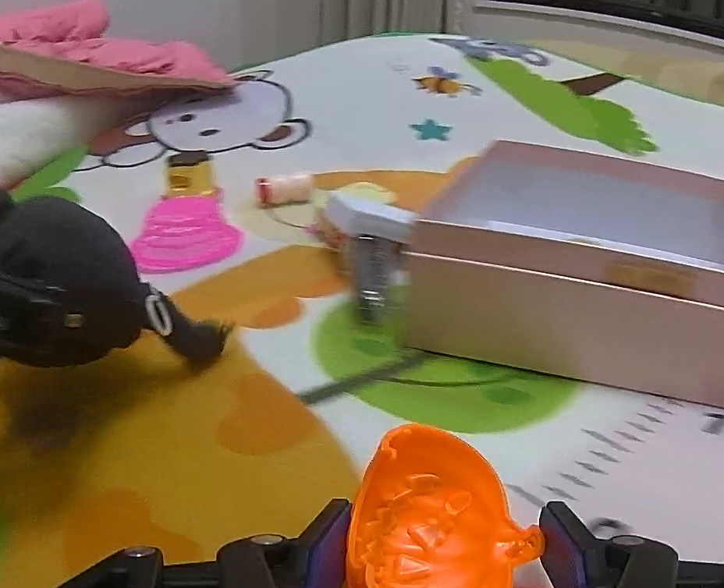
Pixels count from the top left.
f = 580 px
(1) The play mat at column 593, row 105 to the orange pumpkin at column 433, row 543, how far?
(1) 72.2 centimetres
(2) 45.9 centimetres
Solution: 1
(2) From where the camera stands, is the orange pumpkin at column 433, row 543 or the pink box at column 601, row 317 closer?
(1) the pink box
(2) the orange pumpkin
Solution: 2
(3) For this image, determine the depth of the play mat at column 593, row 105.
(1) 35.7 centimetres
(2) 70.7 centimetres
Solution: 2
